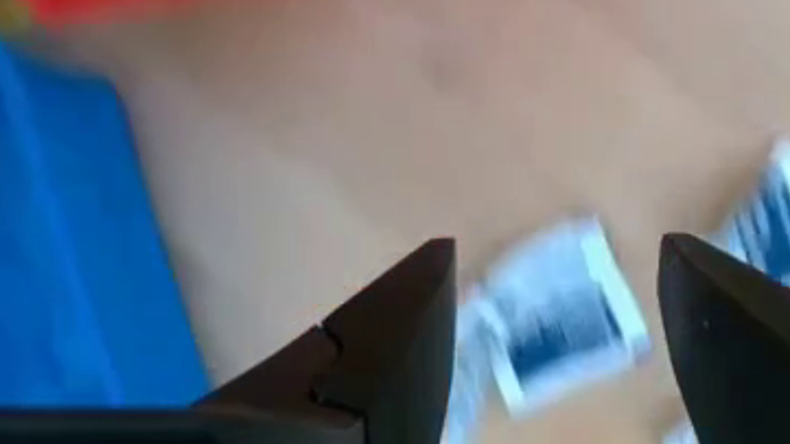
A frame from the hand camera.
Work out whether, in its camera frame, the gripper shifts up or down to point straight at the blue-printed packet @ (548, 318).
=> Down
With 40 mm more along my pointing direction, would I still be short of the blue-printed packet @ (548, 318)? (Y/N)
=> Y
